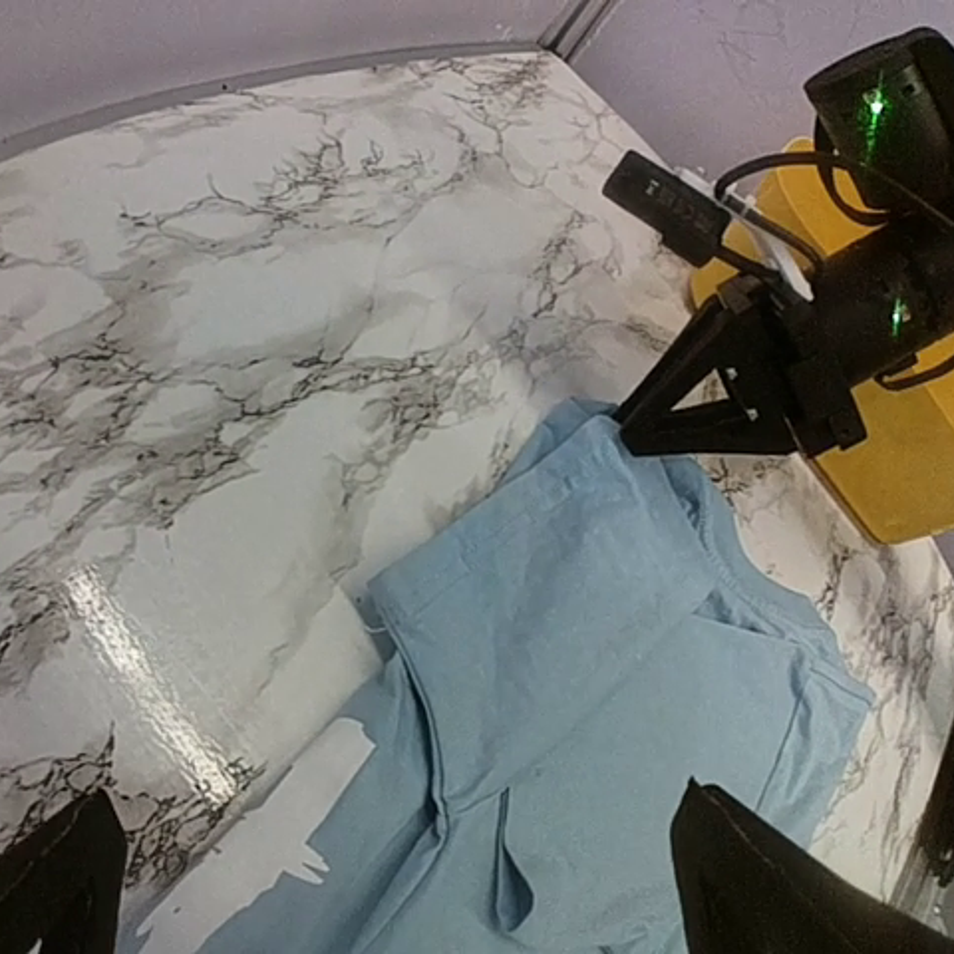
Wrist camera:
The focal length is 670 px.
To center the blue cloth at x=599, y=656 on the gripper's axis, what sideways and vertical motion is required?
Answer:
right 9.2 centimeters, down 10.2 centimeters
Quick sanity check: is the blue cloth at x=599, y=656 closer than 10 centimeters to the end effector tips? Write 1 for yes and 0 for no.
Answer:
0
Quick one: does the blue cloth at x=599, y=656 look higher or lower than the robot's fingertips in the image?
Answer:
higher
